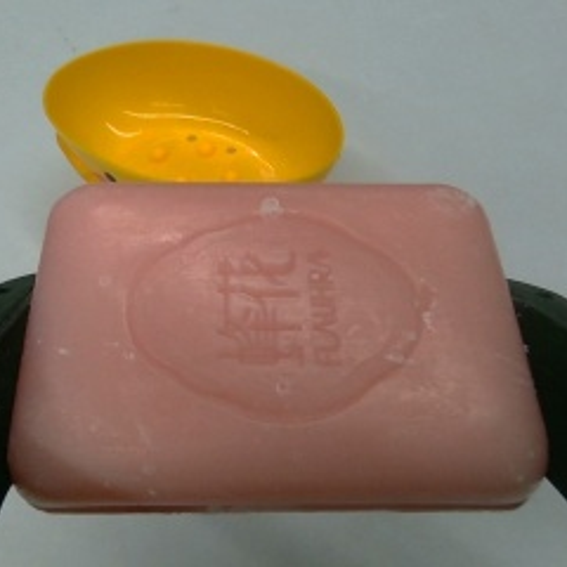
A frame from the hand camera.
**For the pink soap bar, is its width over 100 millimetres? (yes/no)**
No

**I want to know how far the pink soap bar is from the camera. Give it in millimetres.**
73 millimetres

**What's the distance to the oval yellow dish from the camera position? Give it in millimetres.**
237 millimetres

